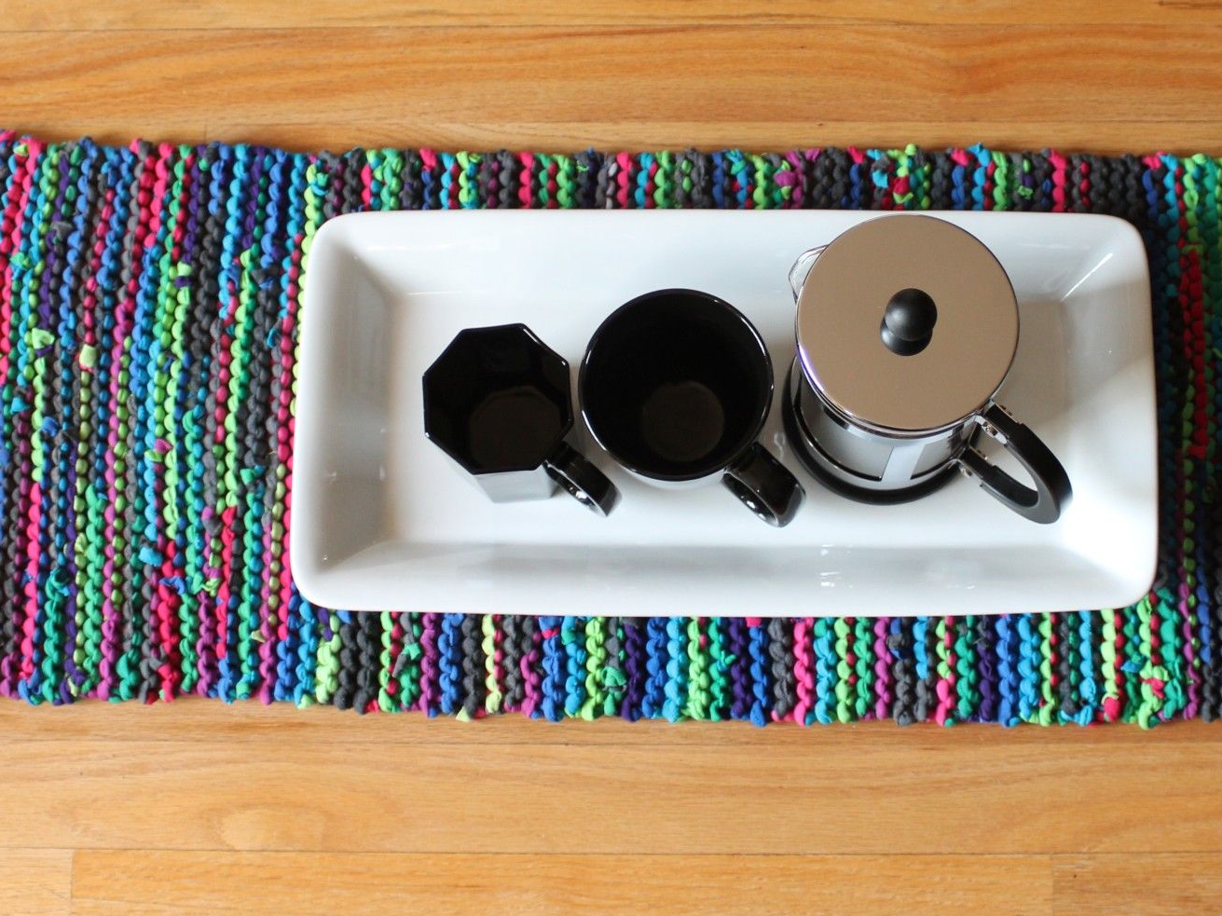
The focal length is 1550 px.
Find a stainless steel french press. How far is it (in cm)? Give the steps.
Location: (911, 368)
Edge pixels: (847, 230), (1037, 521)
Apparent size = √((1037 - 847)² + (521 - 230)²) = 348 px
Real size ≈ 13.6 cm
Distance from the camera = focal length · real size / apparent size = 1550 · 13.6 / 348 = 60.6 cm
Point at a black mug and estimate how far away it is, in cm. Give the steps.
Location: (685, 398)
Edge pixels: (612, 314), (789, 517)
Apparent size = √((789 - 612)² + (517 - 314)²) = 269 px
Real size ≈ 12.2 cm
Distance from the camera = focal length · real size / apparent size = 1550 · 12.2 / 269 = 70.3 cm
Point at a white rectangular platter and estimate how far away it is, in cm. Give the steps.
Location: (700, 532)
Edge pixels: (297, 413), (1155, 450)
Apparent size = √((1155 - 297)² + (450 - 413)²) = 859 px
Real size ≈ 40.6 cm
Distance from the camera = focal length · real size / apparent size = 1550 · 40.6 / 859 = 73.3 cm
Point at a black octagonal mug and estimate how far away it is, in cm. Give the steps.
Location: (510, 416)
Edge pixels: (448, 342), (603, 515)
Apparent size = √((603 - 448)² + (515 - 342)²) = 232 px
Real size ≈ 10.6 cm
Distance from the camera = focal length · real size / apparent size = 1550 · 10.6 / 232 = 70.8 cm
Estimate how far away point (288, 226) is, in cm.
85.9
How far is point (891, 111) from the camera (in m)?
0.89
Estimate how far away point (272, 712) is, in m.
0.83
